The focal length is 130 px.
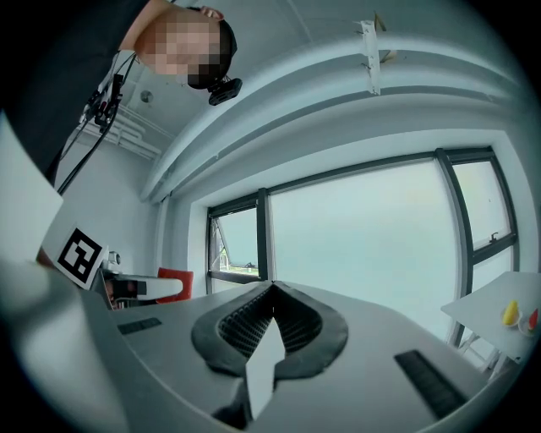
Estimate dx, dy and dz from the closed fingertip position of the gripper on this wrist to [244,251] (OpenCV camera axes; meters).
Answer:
(-0.330, 0.392, 1.422)

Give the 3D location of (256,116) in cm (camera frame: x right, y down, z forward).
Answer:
(-9.3, -59.7, 65.2)

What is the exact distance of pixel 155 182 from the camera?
1.190 meters

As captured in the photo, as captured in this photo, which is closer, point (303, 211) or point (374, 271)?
point (374, 271)

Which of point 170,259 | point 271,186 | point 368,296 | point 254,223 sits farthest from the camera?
point 170,259

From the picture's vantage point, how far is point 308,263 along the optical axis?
0.974m

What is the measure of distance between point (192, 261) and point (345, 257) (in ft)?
5.134

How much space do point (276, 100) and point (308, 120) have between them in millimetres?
278

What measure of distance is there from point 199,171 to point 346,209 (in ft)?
4.855

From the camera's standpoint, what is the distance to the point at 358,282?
758mm

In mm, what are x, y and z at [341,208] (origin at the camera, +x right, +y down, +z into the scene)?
(540, -56, 916)

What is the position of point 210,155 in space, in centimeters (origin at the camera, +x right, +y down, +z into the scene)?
(-50.0, -49.6, 93.3)

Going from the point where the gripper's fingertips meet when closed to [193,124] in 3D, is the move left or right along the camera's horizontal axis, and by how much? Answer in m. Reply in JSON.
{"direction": "left", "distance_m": 0.508}

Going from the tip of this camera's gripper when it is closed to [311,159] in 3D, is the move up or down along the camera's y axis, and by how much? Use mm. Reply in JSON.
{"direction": "up", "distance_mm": 431}

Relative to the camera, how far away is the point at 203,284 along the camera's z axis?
1.358 meters

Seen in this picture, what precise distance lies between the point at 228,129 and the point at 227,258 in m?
1.539

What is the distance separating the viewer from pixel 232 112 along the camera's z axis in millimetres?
703

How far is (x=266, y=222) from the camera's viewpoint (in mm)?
1144

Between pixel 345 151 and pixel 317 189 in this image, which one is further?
pixel 317 189

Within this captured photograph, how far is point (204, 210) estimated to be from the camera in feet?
5.216

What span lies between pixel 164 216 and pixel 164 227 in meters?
0.152

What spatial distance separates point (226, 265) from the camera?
1.645m

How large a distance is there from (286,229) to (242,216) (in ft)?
1.955

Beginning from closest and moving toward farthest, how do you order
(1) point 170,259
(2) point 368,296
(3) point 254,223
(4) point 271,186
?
(2) point 368,296, (4) point 271,186, (3) point 254,223, (1) point 170,259

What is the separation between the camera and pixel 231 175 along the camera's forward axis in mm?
1104

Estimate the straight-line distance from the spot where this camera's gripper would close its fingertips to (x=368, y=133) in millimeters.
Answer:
923

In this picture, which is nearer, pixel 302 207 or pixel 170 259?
pixel 302 207
